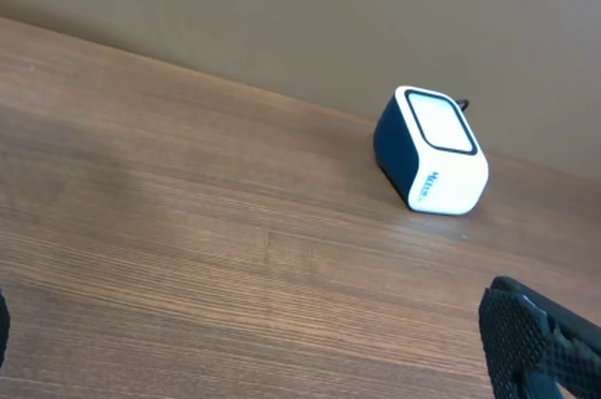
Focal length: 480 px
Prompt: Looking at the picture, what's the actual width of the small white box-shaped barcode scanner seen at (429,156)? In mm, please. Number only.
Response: 139

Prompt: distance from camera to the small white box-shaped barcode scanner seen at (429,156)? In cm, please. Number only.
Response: 46.4

